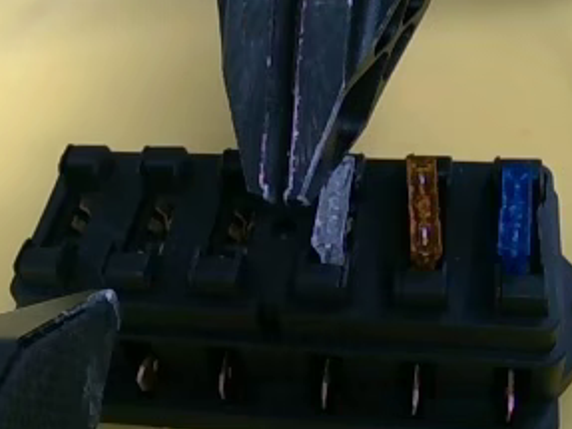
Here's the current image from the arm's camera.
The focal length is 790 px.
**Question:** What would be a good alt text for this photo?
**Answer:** Dark gripper jaws reach over a black fuse holder with a few coloured fuses in it, set against a yellowish surface.

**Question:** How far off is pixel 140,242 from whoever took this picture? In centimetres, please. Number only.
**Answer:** 13.8

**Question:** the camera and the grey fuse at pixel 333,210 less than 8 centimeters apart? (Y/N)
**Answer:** N.

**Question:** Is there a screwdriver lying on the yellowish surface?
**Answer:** No, there's no screwdriver in view.

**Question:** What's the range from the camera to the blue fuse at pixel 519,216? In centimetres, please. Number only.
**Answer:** 12.4

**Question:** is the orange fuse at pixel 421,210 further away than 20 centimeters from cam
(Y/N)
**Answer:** N.

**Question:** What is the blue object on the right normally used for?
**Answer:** It looks like a blade fuse, which protects an electrical circuit by breaking it if too much current flows.

